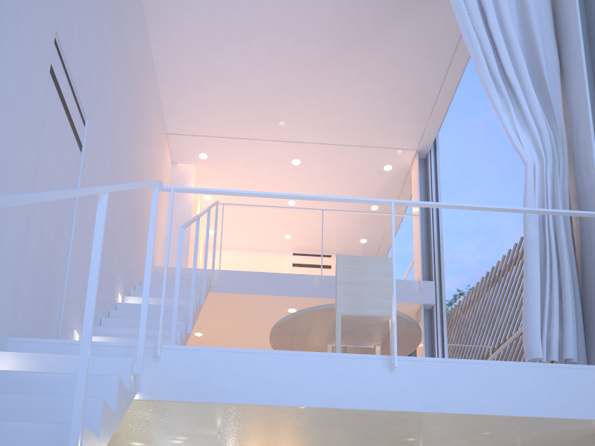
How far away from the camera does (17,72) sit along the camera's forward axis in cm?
183

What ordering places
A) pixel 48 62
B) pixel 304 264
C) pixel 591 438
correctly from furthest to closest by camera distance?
pixel 304 264 → pixel 48 62 → pixel 591 438

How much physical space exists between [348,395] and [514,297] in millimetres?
4843

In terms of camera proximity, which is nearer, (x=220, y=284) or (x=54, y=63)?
(x=54, y=63)

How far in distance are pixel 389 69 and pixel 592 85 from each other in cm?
177

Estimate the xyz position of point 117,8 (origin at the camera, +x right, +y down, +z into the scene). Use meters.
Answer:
(-0.81, -0.89, 3.09)

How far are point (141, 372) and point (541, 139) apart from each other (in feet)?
5.30

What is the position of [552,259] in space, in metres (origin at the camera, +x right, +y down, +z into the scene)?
(0.83, 0.12, 1.99)

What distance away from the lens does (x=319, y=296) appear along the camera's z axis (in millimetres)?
3825

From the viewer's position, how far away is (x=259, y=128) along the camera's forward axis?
439 centimetres

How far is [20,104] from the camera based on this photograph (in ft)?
6.01

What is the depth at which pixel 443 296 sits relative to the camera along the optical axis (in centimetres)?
391

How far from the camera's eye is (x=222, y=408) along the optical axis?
1.56 metres

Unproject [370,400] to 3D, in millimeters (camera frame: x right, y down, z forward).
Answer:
(205, 468, 1556)

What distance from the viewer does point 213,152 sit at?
457 cm

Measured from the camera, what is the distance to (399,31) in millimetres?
3807

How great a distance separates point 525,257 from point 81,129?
1.68 m

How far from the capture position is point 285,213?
513cm

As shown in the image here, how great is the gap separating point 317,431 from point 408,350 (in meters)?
0.78

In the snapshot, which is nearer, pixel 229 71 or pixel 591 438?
pixel 591 438

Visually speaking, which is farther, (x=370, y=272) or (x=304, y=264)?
(x=304, y=264)

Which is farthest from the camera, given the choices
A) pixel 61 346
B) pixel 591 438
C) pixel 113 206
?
pixel 113 206

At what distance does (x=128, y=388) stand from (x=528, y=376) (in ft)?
3.66
